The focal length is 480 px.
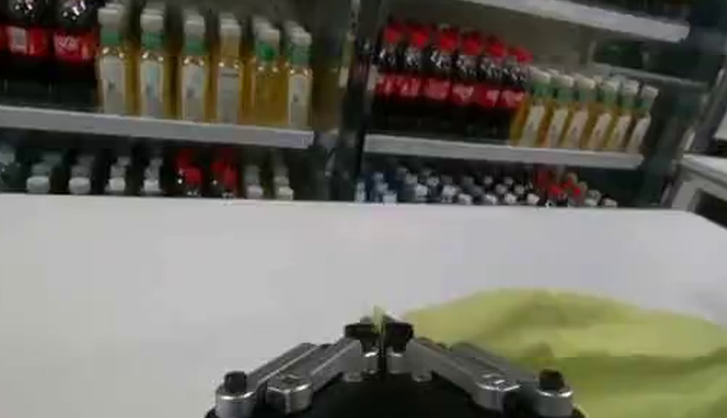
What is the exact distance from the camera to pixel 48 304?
329mm

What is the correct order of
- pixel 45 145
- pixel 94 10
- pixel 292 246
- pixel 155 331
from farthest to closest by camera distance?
1. pixel 45 145
2. pixel 94 10
3. pixel 292 246
4. pixel 155 331

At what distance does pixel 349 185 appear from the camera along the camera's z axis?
1014 millimetres

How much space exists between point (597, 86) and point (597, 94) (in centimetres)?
2.6

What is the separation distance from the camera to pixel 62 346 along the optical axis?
11.81 inches

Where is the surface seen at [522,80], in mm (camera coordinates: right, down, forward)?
(392, -319, 1192)

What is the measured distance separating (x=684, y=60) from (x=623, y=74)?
0.179 meters

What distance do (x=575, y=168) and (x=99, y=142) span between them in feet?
4.798

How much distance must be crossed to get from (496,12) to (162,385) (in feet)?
4.644

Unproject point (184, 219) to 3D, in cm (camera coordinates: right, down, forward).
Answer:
(-18.1, 1.0, 47.4)

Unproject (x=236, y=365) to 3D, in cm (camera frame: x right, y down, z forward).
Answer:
(-8.6, 10.5, 31.9)

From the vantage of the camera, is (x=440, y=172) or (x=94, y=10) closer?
(x=94, y=10)

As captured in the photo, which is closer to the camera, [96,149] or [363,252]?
[363,252]

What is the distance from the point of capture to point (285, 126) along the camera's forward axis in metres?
1.031

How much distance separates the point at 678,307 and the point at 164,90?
90.8 centimetres

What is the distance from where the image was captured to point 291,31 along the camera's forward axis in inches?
40.25

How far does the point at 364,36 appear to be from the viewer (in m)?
0.901

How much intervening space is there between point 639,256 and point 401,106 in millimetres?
641

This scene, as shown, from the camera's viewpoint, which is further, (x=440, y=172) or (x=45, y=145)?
(x=440, y=172)

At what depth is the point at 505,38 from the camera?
1.465 meters

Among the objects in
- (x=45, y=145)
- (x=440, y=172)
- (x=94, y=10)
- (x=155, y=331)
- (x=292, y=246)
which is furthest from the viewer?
(x=440, y=172)

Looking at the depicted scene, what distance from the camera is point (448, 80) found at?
1.127m

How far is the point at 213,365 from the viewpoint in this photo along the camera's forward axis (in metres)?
0.314
